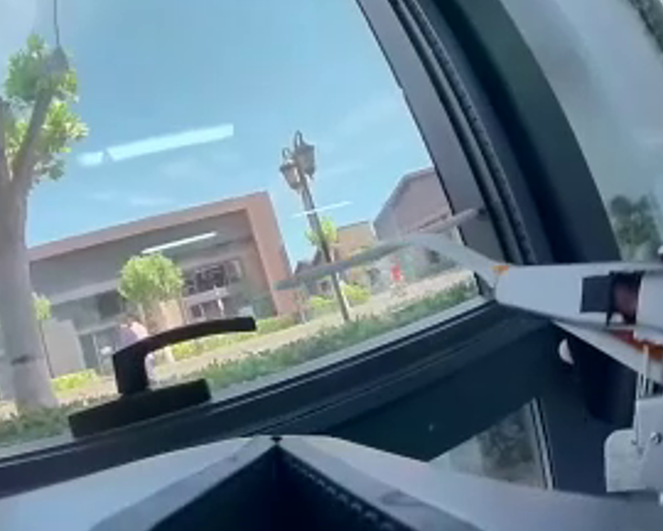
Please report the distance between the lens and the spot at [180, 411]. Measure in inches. 10.7 in
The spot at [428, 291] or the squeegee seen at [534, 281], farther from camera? the spot at [428, 291]
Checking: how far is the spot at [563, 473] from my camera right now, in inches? 16.0 in
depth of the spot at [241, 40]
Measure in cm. 41.9 cm
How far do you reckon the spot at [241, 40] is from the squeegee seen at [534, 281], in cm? 42.8 cm
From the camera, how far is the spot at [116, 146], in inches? 13.8 in
